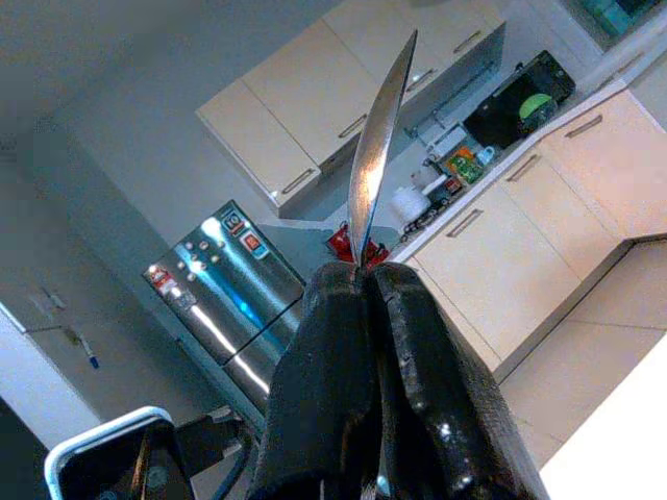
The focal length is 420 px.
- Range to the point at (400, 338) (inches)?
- ~2.7 in.
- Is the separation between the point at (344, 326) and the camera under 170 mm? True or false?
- True.
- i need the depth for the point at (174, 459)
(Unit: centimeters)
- ~17.7 cm.
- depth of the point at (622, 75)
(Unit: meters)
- ~1.264 m.
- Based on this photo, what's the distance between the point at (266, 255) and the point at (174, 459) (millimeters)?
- ~1419 mm.
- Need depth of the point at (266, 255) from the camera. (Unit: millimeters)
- ~1584 mm.
